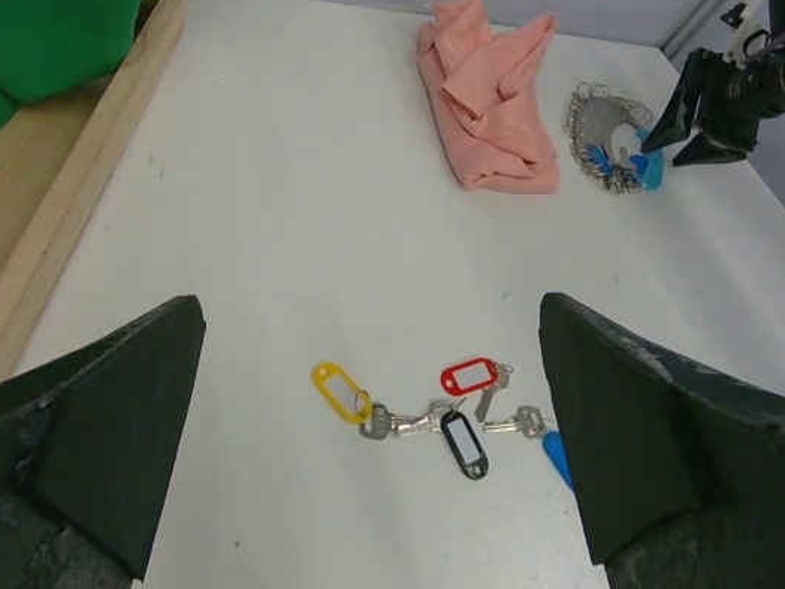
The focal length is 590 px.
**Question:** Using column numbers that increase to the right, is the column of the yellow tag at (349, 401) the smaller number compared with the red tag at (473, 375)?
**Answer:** Yes.

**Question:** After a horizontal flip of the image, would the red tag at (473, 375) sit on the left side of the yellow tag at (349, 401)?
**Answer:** Yes.

